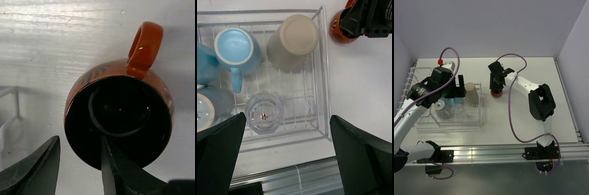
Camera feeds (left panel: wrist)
Question: my fingertips and the small red-orange ceramic mug seen at (117, 112): how far apart?
Answer: 5.9 cm

